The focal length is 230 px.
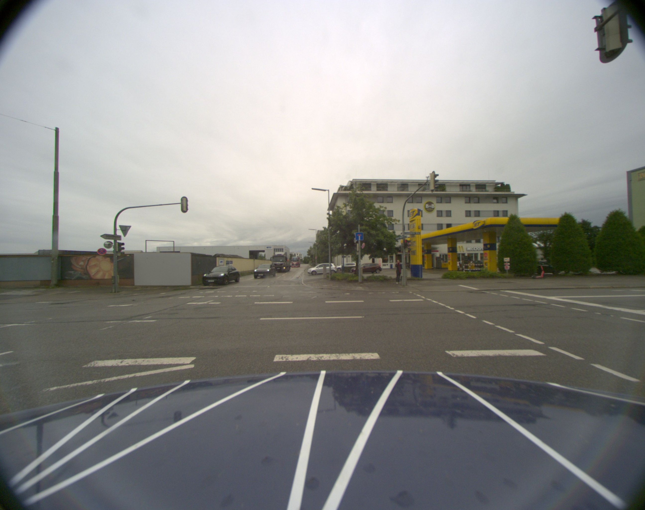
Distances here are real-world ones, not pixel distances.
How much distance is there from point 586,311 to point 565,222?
18.0 m

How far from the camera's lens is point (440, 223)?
151 ft

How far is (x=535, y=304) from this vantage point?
29.4ft

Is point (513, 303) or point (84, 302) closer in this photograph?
point (513, 303)

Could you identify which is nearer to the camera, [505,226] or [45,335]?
[45,335]

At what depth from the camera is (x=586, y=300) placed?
9934mm

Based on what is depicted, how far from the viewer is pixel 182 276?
61.0 feet

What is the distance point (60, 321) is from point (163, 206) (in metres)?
9.12

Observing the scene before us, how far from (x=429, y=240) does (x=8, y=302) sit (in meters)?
40.9

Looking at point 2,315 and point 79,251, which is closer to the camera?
point 2,315

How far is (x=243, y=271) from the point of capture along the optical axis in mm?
34804

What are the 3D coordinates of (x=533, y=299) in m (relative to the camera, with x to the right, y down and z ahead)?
(9.34, 1.89, 10.09)

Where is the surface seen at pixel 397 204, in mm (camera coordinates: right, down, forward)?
(14735, -10610, 45438)

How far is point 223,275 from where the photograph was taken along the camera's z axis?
757 inches

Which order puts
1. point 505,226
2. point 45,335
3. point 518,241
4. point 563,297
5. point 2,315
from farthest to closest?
point 505,226 → point 518,241 → point 563,297 → point 2,315 → point 45,335

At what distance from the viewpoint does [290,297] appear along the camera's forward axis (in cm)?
1232

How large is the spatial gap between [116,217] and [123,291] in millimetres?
5019

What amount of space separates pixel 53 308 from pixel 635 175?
84.3 metres

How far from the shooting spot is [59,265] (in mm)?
16182

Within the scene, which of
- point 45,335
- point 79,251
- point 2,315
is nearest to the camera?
point 45,335

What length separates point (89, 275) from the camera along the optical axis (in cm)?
1637

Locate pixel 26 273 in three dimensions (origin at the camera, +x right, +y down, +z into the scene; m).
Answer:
(-21.12, 1.11, 16.09)

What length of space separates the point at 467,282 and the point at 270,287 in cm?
1479
